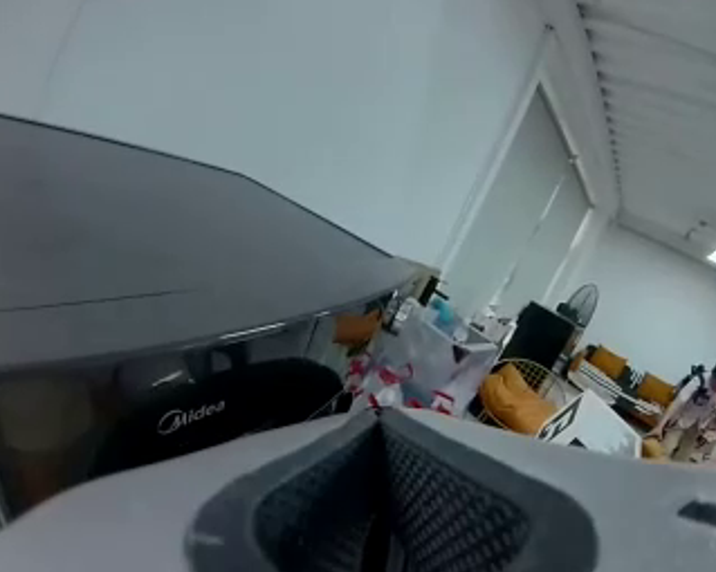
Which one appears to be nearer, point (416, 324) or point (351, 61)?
point (351, 61)

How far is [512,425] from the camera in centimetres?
175.7

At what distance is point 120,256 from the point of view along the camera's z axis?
213 mm

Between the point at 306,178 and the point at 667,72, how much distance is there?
253.5cm

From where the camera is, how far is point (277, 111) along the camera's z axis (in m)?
0.996

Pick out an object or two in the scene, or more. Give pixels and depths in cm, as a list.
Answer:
- machine (144,279): 20.7 cm

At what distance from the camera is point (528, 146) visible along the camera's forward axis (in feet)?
8.073

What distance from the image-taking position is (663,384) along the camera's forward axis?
156.14 inches

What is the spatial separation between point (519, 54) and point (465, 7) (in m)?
0.610

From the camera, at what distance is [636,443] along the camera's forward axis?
0.221m

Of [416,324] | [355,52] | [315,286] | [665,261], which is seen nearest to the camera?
[315,286]

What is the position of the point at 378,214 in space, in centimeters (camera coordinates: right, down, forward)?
(9.2, -32.8, 152.1)

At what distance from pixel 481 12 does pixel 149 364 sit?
185.8 cm

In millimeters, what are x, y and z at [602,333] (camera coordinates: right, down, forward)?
(3900, 852, 4745)

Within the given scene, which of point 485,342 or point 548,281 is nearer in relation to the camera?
point 485,342

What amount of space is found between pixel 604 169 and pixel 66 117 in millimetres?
4784

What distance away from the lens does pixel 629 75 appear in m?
1.798

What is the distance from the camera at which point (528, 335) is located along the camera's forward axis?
248.4 cm
